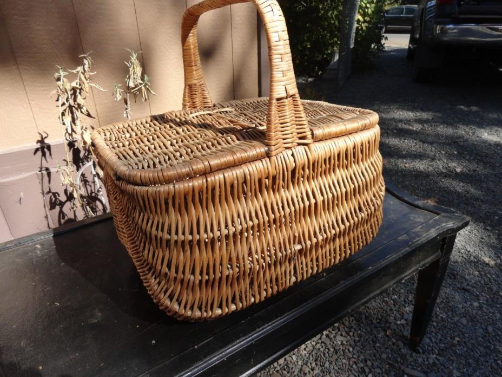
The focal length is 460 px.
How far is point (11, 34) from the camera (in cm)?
96.0
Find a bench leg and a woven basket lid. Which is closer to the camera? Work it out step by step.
Bench leg: at (429, 293), depth ≈ 86.0 cm
Woven basket lid: at (206, 139), depth ≈ 65.6 cm
Comparison: 65.6 < 86.0
Answer: woven basket lid
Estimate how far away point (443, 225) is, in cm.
81.1
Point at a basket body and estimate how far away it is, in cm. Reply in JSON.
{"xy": [252, 219], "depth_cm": 60.4}
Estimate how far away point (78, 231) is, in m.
0.86
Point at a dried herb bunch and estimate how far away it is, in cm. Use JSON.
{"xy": [78, 135], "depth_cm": 104.2}
